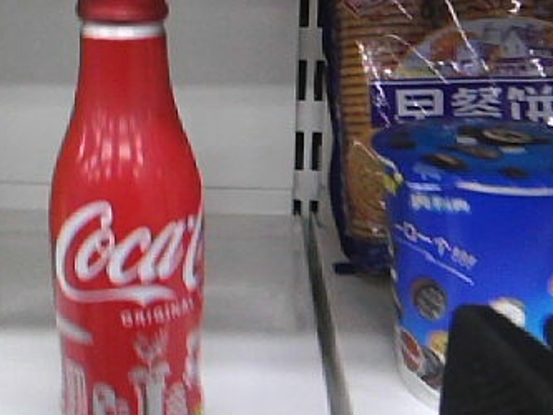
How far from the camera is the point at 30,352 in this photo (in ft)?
1.284

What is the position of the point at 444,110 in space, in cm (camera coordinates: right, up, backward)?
(9.1, 5.3, -45.5)

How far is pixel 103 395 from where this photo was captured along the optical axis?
270mm

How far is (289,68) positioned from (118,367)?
318 mm

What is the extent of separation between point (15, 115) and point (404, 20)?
0.269 m

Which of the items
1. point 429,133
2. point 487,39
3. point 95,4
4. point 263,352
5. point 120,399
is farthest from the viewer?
point 487,39

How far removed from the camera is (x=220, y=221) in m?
0.560

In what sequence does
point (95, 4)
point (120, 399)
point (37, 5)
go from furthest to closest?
point (37, 5)
point (120, 399)
point (95, 4)

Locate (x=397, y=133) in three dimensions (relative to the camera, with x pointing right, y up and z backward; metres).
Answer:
(0.052, 0.032, -0.356)

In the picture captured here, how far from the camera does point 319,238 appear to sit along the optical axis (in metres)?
0.535

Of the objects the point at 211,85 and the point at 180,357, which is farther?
the point at 211,85

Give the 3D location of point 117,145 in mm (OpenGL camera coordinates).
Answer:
(-48, 19, -247)

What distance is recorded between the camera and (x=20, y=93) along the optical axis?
544 millimetres

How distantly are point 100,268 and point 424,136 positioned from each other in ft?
0.514

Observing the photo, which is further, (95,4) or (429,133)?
(429,133)

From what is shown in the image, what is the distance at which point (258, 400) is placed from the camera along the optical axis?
1.180ft

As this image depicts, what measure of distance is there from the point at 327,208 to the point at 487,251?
0.252 meters

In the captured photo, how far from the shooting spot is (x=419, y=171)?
0.313 meters

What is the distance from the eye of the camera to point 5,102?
54.5 cm

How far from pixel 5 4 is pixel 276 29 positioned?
0.583 ft

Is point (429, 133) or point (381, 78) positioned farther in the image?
point (381, 78)

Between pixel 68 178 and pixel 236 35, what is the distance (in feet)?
0.993

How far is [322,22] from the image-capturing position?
48.6 centimetres
